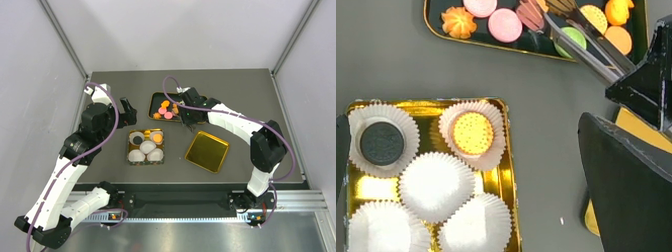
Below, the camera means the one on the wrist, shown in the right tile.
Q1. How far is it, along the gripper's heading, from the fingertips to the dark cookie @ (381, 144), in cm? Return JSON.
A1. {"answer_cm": 12.6}

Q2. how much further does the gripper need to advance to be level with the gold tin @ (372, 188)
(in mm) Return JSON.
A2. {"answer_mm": 86}

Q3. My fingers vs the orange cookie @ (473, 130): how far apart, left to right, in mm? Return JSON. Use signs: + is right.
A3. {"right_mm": 12}

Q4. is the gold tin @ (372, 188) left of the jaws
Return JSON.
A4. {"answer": true}

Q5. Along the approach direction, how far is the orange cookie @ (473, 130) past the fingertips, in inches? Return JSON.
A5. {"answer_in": 6.1}

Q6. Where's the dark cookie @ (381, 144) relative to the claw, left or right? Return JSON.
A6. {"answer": "left"}

